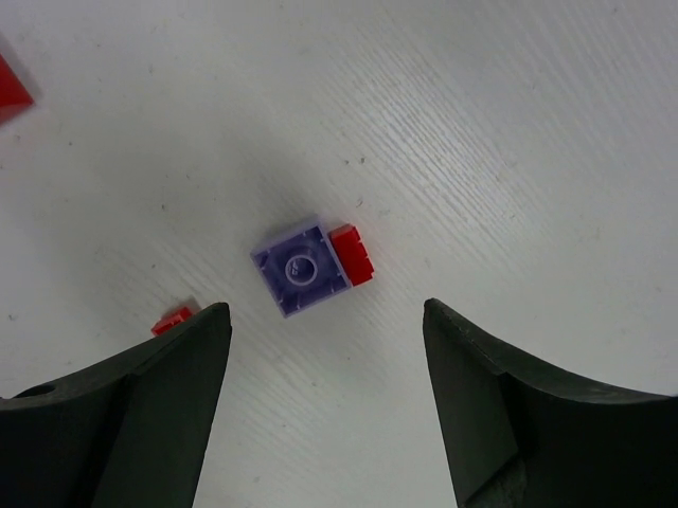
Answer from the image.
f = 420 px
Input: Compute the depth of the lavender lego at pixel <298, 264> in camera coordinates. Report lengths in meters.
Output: 0.178
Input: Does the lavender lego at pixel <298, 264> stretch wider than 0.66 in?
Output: Yep.
